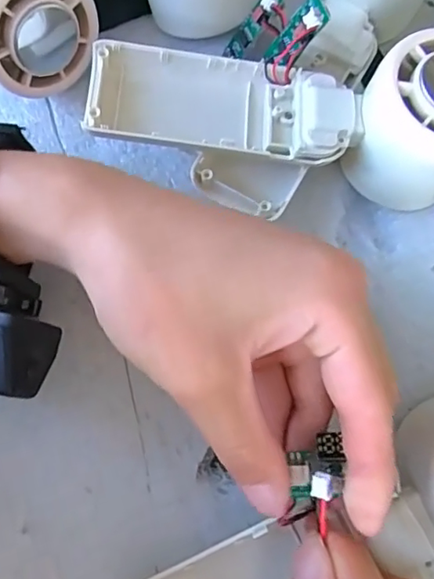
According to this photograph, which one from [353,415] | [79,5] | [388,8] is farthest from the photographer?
[388,8]

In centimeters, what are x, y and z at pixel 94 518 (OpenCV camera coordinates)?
(-4.9, 9.0, 21.7)

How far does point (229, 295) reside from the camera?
0.153m

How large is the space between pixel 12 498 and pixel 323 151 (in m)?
0.185

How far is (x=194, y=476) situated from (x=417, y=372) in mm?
102

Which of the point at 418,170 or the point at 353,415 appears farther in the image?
the point at 418,170

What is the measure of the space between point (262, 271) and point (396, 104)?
0.323 ft

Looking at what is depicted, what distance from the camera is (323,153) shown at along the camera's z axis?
21.8 cm

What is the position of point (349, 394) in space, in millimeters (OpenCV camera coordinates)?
(37, 30, 160)

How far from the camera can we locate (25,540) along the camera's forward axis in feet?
0.699

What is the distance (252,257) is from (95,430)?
0.372 ft

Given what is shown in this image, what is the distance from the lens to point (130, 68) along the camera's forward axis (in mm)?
222

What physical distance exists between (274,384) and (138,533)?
0.082m

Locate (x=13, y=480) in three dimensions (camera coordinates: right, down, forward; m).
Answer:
(-0.081, 0.076, 0.216)

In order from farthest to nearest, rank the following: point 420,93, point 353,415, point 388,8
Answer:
point 388,8, point 420,93, point 353,415

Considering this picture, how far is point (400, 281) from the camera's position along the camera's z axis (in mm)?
242

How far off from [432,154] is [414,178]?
0.014 meters

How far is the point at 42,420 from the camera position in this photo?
0.221 meters

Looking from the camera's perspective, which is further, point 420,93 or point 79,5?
point 79,5

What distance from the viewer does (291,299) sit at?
0.500ft

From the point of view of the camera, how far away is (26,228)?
6.54 inches

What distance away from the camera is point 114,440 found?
22.4 centimetres

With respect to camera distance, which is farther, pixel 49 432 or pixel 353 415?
pixel 49 432
